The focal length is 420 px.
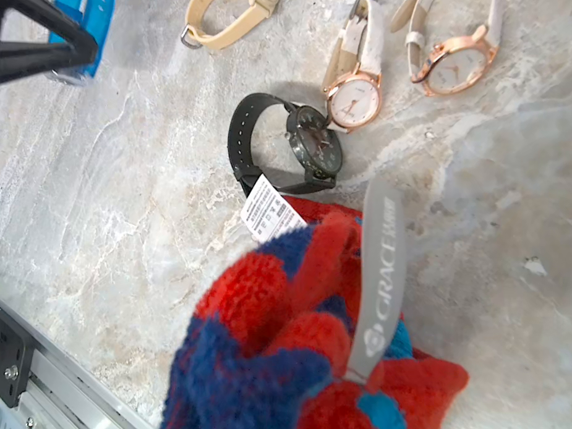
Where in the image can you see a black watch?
[283,144]

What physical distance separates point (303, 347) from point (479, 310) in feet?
0.51

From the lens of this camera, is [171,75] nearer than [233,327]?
No

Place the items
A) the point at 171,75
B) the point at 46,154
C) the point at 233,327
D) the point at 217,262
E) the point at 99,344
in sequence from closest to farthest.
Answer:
the point at 233,327
the point at 217,262
the point at 171,75
the point at 99,344
the point at 46,154

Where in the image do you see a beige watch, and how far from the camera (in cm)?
(232, 2), 29.8 cm

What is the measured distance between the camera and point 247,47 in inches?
11.36

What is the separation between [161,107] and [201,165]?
0.219ft

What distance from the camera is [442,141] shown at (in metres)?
0.22

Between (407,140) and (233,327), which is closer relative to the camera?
(233,327)

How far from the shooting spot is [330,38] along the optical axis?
10.02 inches

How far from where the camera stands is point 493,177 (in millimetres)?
205

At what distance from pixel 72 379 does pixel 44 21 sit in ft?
0.94

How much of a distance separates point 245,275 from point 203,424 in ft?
0.09

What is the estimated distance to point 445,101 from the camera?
21.8cm

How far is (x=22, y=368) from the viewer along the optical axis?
40.5 cm

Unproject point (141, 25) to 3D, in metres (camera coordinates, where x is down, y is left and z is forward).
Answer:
(-0.155, 0.128, 0.350)

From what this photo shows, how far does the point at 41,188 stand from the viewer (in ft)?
1.39

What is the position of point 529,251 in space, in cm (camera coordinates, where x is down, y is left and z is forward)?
(1.5, -10.9, 19.6)

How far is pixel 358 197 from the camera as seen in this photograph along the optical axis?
0.786 ft
